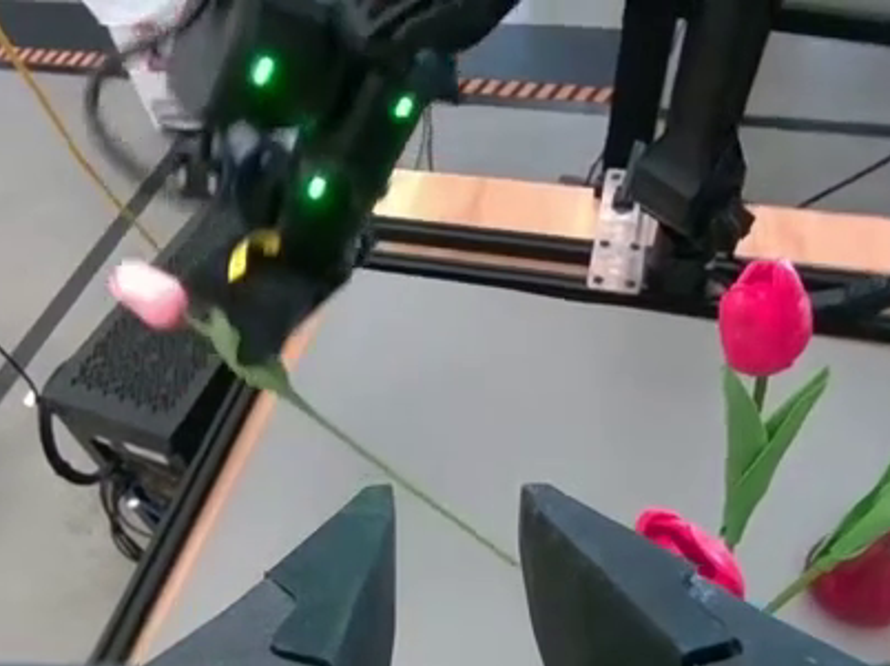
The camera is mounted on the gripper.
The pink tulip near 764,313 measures 3 cm across.
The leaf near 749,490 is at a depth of 33 cm.
